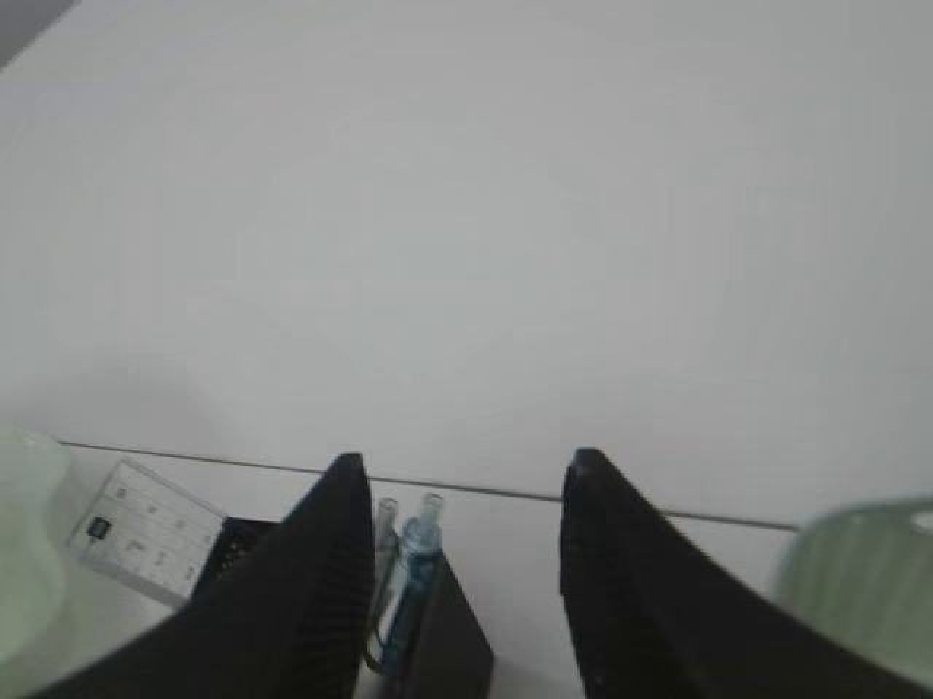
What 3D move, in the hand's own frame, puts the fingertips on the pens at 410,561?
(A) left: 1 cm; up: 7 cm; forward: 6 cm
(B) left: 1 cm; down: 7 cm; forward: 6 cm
(B) left: 1 cm; down: 7 cm; forward: 6 cm
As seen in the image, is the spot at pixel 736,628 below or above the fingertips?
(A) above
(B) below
(B) below
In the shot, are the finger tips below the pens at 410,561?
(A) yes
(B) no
(B) no
